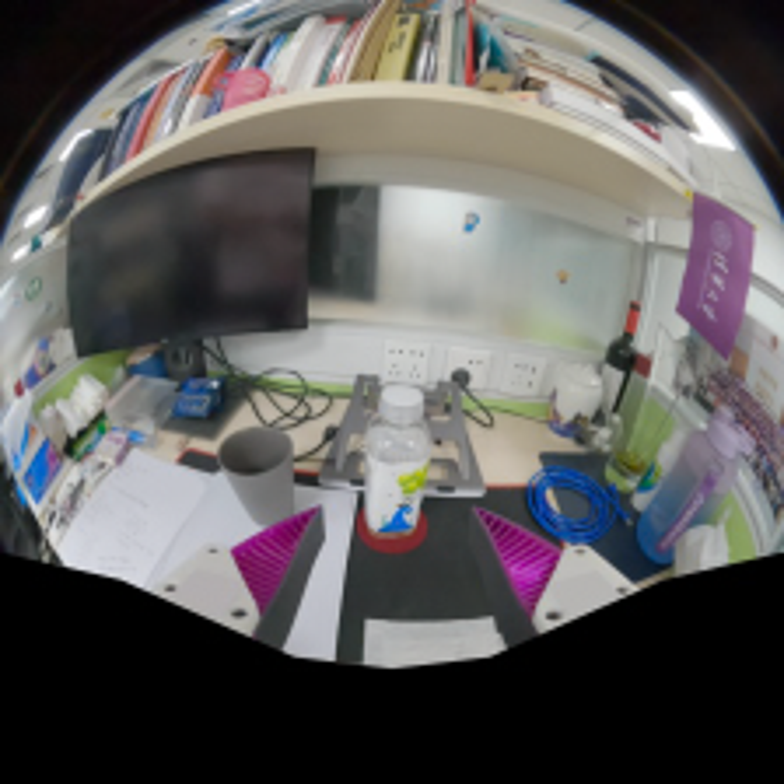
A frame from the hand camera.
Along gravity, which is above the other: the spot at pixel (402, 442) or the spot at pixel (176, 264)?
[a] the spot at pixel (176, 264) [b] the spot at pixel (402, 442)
[a]
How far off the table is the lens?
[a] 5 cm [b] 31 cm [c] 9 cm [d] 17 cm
[b]
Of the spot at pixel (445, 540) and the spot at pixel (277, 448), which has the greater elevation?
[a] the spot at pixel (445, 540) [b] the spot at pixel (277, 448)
[b]
